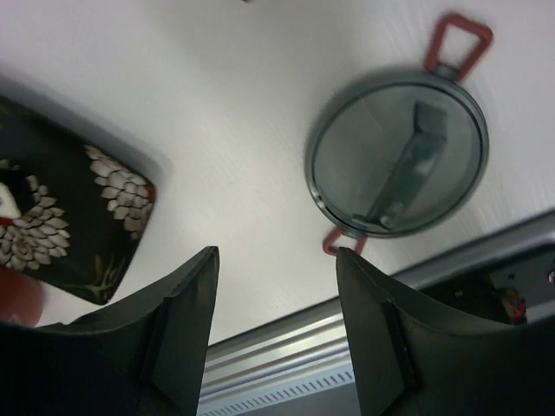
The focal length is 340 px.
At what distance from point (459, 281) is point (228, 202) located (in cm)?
24.5

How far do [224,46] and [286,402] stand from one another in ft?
1.567

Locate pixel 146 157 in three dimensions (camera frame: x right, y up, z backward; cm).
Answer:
(-11.9, 4.8, -30.0)

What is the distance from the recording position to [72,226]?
336 millimetres

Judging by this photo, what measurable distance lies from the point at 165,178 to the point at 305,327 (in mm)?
234

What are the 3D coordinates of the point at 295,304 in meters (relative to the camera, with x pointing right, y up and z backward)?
(0.016, -0.106, -0.386)

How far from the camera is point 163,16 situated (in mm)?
238

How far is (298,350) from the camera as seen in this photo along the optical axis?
0.428m

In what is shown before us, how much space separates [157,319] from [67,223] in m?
0.314

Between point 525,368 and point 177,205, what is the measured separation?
1.026ft

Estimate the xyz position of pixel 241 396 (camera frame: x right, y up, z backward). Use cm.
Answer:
(-5.8, -27.2, -49.7)

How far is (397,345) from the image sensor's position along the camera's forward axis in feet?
0.254

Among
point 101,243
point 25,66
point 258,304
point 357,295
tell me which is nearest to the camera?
point 357,295

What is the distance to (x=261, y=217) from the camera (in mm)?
325

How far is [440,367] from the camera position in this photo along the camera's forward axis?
5.7cm

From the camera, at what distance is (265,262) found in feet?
1.163

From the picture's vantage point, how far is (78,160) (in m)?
0.289

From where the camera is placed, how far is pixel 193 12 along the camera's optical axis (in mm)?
236

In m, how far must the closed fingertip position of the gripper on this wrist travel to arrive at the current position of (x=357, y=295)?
0.044

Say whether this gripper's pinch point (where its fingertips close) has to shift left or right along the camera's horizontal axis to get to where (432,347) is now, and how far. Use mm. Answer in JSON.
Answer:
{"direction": "right", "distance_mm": 29}

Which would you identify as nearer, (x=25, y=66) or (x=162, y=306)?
(x=162, y=306)

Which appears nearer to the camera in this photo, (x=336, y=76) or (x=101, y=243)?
(x=336, y=76)

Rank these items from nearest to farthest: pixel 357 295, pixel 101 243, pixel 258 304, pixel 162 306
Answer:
pixel 162 306 → pixel 357 295 → pixel 101 243 → pixel 258 304

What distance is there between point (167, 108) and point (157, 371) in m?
0.238

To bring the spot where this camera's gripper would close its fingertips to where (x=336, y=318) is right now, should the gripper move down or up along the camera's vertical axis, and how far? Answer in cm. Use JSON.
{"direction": "down", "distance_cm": 10.3}

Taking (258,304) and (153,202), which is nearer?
(153,202)

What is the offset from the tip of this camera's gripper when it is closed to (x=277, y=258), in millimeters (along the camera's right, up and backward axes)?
(-2, -29, -202)
